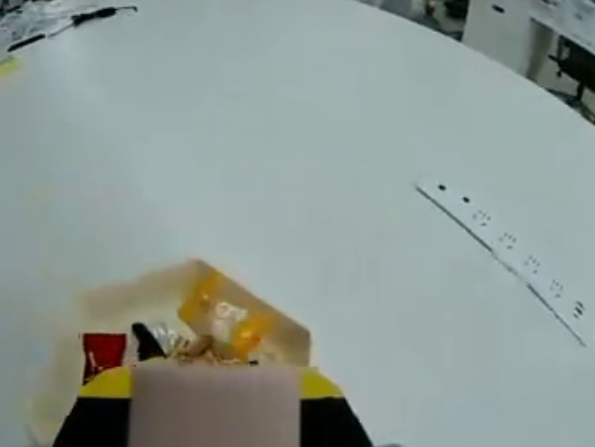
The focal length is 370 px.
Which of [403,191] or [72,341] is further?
[403,191]

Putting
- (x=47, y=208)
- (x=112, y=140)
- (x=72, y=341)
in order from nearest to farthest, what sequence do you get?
1. (x=72, y=341)
2. (x=47, y=208)
3. (x=112, y=140)

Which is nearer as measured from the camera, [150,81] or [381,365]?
[381,365]

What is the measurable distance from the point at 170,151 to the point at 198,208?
0.374ft

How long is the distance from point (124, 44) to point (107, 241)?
0.598 m

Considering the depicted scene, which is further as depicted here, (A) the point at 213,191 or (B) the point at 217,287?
(A) the point at 213,191

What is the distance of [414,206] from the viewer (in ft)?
1.350

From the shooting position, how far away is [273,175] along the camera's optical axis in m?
0.427

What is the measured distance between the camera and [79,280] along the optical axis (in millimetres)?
306

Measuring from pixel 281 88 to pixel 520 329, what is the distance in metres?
0.486

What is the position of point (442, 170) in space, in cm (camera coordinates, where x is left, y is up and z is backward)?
(-19.5, 6.7, -46.1)

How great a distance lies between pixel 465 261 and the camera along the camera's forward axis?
365 mm

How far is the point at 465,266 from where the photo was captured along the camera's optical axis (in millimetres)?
361

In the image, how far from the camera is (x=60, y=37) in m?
0.771

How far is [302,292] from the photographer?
12.89 inches

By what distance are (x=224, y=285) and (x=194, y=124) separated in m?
0.288

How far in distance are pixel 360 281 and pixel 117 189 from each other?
0.288 m

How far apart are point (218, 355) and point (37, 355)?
0.543 feet

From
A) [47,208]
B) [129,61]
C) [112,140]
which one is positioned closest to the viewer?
[47,208]

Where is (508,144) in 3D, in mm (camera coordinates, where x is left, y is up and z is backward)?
(-356, 121, -527)

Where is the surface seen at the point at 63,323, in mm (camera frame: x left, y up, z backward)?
(204, -95, -274)

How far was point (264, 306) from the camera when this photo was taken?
0.277 m

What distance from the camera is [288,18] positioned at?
33.25 inches
